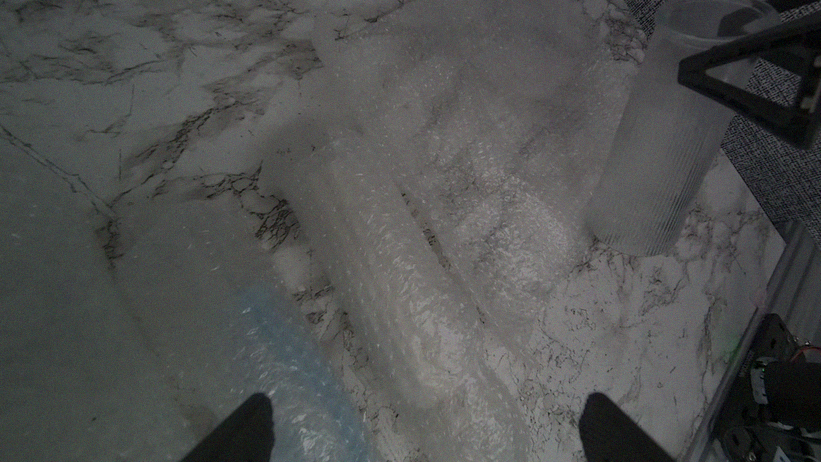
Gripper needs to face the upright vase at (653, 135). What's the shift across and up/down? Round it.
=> Right by 17 cm, up by 2 cm.
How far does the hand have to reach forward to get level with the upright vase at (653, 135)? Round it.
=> Around 19 cm.
